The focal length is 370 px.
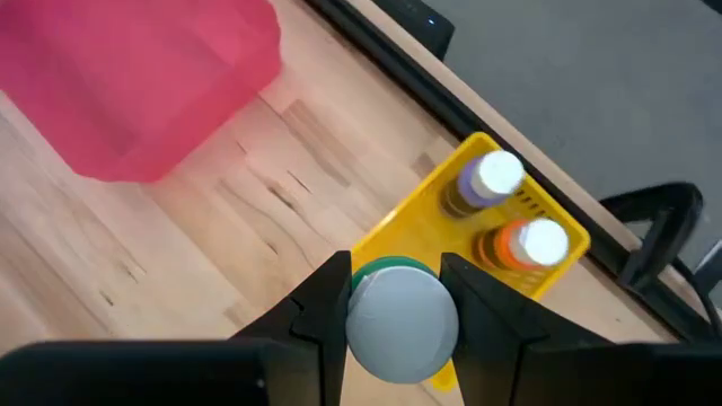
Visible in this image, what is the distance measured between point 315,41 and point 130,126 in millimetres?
186

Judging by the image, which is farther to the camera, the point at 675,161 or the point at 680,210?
the point at 675,161

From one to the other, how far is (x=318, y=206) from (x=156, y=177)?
0.142m

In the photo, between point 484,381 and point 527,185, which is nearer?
point 484,381

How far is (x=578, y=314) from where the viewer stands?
1.011 feet

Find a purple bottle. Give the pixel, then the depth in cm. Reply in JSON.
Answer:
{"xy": [483, 184], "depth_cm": 22.7}

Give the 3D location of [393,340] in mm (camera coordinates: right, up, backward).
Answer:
(7, -32, -87)

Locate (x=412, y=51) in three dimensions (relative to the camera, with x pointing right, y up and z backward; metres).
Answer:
(0.046, 0.140, -0.333)

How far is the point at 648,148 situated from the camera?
122.6cm

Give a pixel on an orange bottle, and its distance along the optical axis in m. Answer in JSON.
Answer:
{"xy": [527, 245], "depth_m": 0.216}

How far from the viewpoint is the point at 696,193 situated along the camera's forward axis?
0.926 feet

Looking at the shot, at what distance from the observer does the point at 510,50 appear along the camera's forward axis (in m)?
1.276

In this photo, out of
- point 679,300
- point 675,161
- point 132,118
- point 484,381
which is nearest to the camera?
point 484,381

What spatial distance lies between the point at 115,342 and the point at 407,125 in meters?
0.316

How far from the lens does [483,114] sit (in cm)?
33.5

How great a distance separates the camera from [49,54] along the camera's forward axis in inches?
13.39

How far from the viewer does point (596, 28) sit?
1.301 metres

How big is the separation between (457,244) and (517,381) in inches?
10.16

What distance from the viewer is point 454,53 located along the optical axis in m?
1.266
